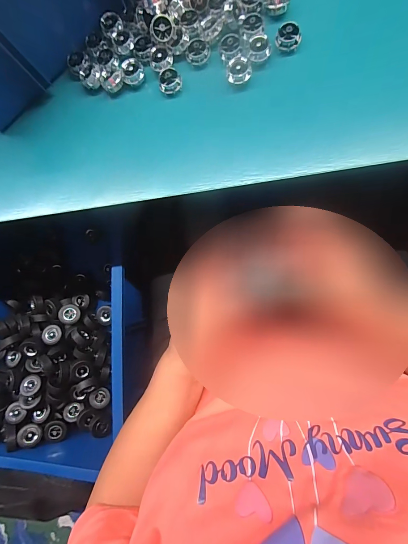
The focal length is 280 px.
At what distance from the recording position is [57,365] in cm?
50.0

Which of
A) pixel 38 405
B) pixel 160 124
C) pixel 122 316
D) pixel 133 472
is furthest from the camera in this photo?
pixel 38 405

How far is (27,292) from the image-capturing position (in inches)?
21.80

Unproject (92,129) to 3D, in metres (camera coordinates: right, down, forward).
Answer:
(-0.128, -0.165, 0.328)

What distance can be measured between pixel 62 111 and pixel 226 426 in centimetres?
37.7

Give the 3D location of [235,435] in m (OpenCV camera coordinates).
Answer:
(0.024, 0.125, 0.218)

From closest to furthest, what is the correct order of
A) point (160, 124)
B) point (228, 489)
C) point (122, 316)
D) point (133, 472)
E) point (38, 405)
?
point (228, 489) < point (133, 472) < point (160, 124) < point (122, 316) < point (38, 405)

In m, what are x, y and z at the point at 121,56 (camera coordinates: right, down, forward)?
(-0.091, -0.239, 0.315)

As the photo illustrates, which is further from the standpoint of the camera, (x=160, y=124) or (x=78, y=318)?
(x=78, y=318)

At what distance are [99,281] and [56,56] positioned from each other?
34.6cm

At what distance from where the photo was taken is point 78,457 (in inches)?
19.56

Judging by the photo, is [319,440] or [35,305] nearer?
[319,440]

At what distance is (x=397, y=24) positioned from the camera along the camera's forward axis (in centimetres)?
29.6

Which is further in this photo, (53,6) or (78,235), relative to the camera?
(78,235)

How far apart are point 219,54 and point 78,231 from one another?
0.392 m

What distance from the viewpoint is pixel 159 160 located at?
31.1cm

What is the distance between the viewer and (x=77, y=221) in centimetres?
54.7

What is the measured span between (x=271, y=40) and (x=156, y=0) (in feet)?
0.416

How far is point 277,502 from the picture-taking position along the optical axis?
17.4cm

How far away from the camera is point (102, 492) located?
29.1 cm

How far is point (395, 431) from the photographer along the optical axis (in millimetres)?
186

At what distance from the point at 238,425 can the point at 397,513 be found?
10.8 cm

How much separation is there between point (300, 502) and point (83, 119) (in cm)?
40.4
